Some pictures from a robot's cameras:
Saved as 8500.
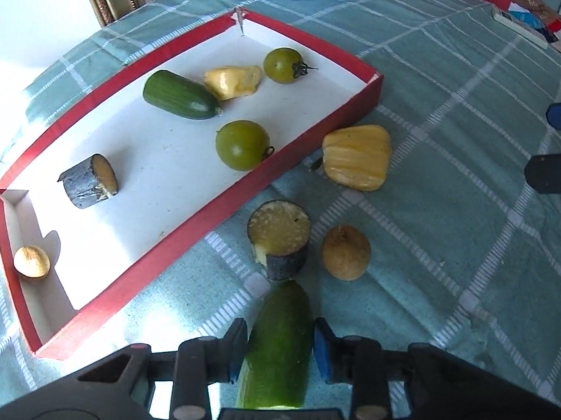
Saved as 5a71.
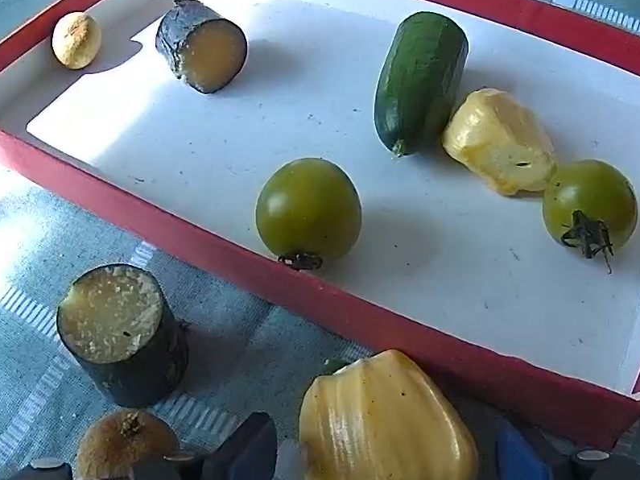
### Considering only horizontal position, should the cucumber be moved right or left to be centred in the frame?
left

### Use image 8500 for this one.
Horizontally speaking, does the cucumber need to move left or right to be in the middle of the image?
right

